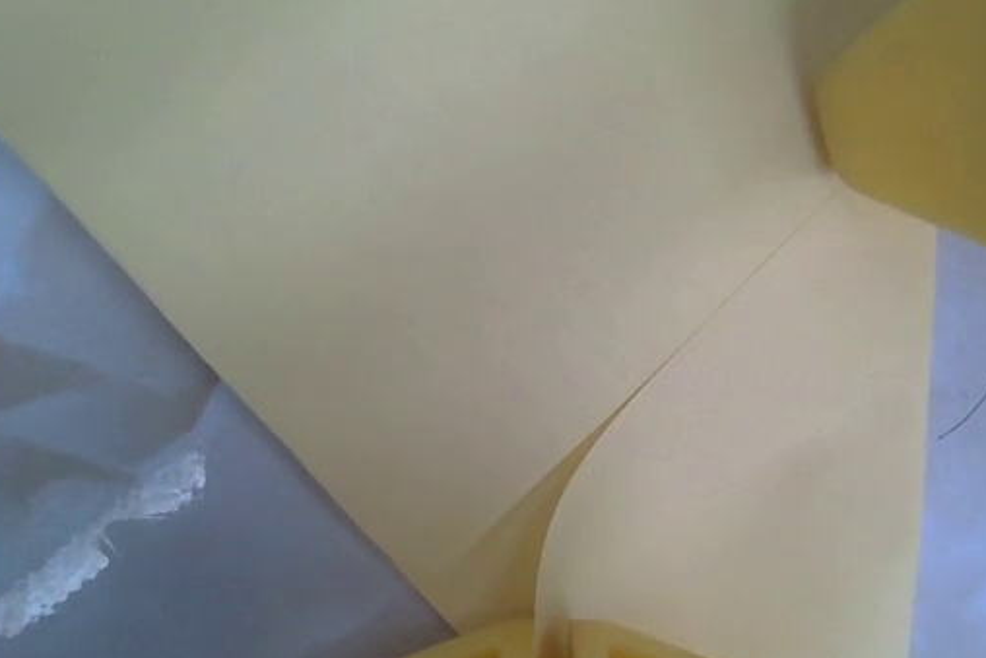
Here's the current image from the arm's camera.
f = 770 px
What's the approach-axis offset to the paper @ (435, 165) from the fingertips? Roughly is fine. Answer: Around 2 cm.
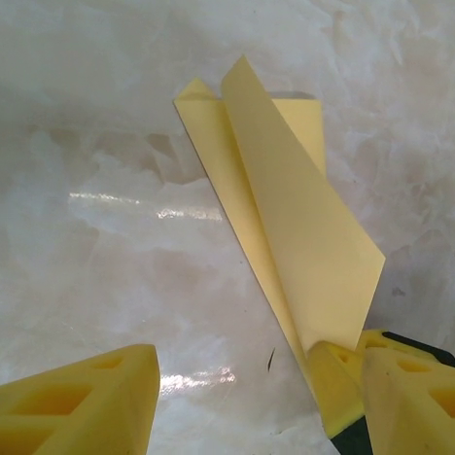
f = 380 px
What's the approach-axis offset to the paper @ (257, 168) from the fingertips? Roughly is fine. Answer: Around 9 cm.
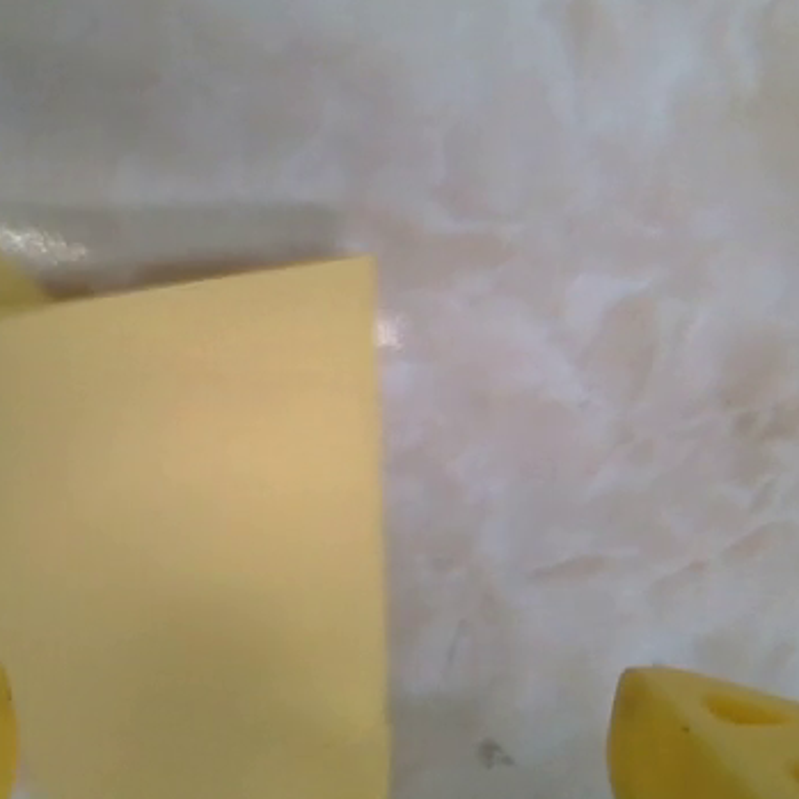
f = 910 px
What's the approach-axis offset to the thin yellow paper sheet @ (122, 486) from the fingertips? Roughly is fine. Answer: Around 6 cm.
